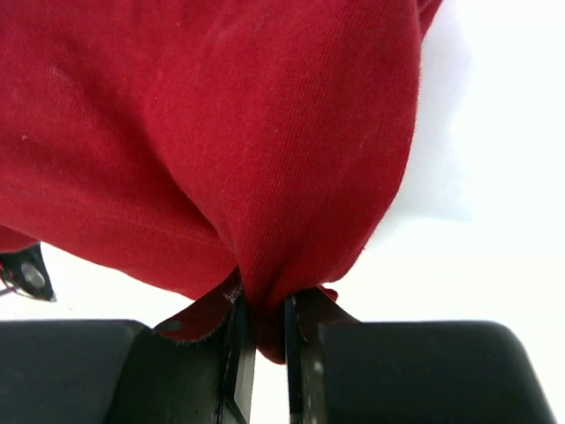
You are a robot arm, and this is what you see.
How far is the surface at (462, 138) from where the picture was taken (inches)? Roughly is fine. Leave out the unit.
6
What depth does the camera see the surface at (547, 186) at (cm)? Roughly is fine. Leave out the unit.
15
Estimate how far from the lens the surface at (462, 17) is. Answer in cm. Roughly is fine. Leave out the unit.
14
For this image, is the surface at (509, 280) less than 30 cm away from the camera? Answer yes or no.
Yes
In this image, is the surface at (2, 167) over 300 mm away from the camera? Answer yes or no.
No
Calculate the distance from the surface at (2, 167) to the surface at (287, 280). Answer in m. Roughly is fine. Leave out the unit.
0.15
